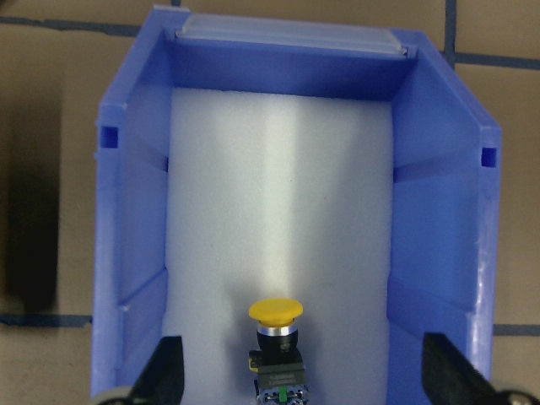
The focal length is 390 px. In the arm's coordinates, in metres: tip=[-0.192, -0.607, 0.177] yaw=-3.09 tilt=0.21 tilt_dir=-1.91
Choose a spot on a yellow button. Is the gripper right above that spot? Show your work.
Yellow button: pixel (274, 312)
Going straight down, the gripper lands at: (273, 293)
Offset right in the picture ≈ -0.001 m
Offset up in the picture ≈ -0.009 m
Picture right, in the arm's axes = (cos(yaw), sin(yaw)) = (cos(-3.09), sin(-3.09)) = (-0.999, -0.052)
Picture up, in the arm's axes = (-sin(yaw), cos(yaw)) = (0.052, -0.999)
Move = offset right * picture right + offset up * picture up = -0.001 * (-0.999, -0.052) + (-0.009) * (0.052, -0.999) = (0.001, 0.009) m
Target = tip + move = (-0.192, -0.607) + (0.001, 0.009) = (-0.191, -0.598) m
Length of the move = sqrt(0.001^2 + 0.009^2) = 0.009 m
Lined up (within 0.02 m)? 0.009 < 0.02, so yes
